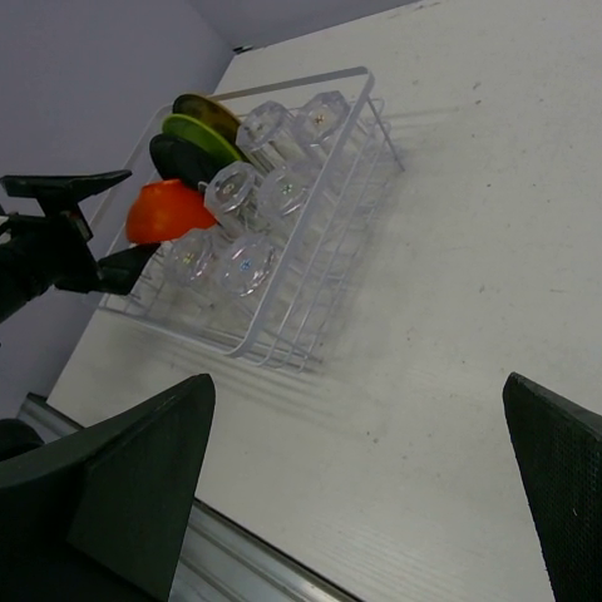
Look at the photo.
The rack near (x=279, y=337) lies ahead of the gripper tips, along the gripper axis, by 7.3 in.
Aligning the TCP with the rack requires a shift to the left.
